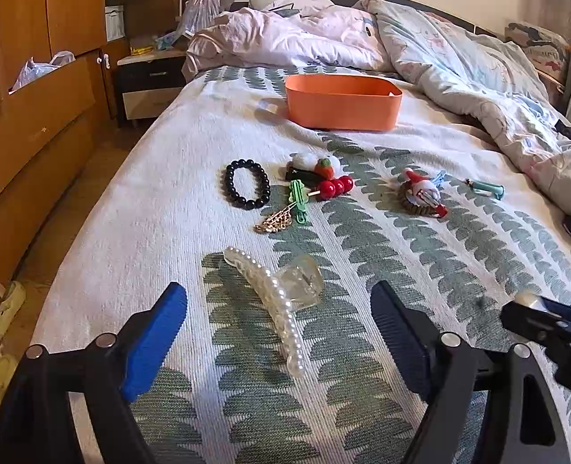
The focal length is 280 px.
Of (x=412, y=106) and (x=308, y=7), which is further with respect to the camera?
(x=308, y=7)

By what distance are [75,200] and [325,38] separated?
115.1 cm

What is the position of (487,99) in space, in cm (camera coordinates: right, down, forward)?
(47.1, -28.9, 45.6)

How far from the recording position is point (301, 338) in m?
0.18

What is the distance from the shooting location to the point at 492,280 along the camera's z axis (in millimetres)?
206

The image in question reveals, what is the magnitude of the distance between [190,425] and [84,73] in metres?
1.16

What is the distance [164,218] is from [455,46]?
1.37 meters

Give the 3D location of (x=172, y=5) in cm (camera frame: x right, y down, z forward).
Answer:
(-65.0, -130.4, 110.3)

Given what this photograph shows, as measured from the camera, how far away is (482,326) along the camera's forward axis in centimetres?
17.9

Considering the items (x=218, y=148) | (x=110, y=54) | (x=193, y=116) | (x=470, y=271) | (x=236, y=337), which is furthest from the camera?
(x=110, y=54)

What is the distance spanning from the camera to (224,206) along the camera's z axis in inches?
10.55

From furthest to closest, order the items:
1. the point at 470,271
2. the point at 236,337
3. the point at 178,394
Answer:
the point at 470,271 > the point at 236,337 > the point at 178,394

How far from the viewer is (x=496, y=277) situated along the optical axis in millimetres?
206

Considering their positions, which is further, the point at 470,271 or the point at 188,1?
the point at 188,1

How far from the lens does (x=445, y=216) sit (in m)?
0.28

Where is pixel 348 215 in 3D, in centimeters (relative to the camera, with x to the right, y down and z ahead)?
(6.4, -1.7, 27.6)

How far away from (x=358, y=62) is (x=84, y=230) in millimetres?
935

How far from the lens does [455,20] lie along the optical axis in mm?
1221

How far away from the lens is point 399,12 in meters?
0.85

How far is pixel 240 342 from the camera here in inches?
6.74

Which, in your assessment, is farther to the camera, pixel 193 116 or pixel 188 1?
pixel 188 1

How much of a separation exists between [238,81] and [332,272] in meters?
0.57

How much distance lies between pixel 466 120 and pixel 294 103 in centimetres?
46.8
